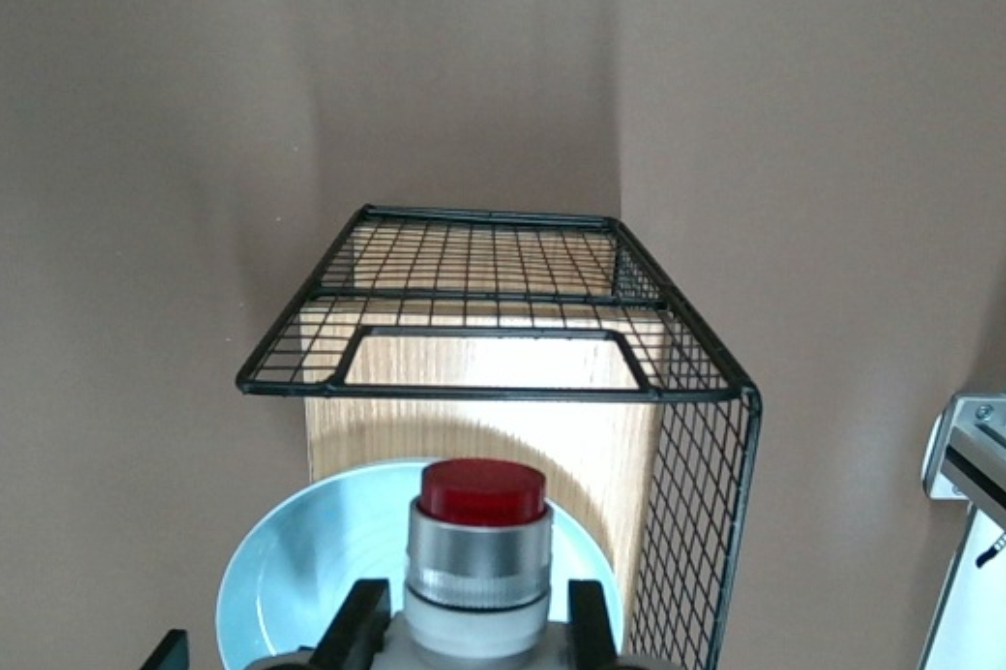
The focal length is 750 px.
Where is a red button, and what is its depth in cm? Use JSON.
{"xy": [474, 492], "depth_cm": 13.5}
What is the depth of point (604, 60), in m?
0.419
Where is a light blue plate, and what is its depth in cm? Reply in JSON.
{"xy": [333, 535], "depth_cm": 33.8}
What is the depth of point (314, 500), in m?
0.320
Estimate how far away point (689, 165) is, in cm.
44.3
